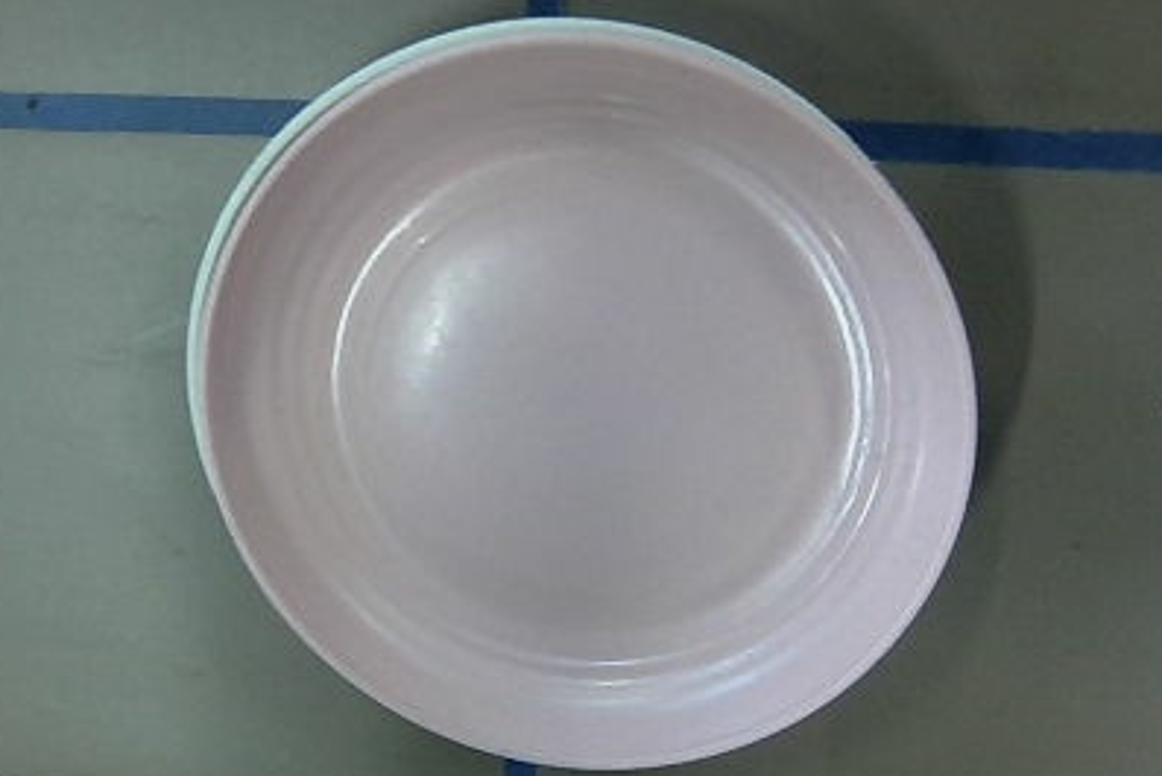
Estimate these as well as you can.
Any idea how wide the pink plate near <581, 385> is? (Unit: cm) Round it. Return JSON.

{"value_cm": 20}

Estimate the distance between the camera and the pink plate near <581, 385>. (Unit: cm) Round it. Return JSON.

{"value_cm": 38}

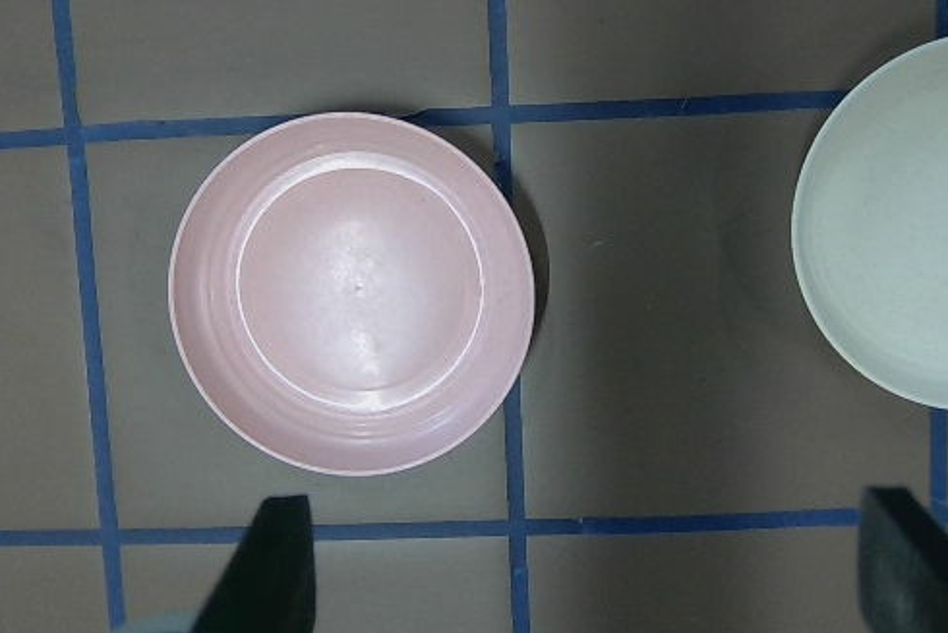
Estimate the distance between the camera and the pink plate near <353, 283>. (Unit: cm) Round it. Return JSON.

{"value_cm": 51}

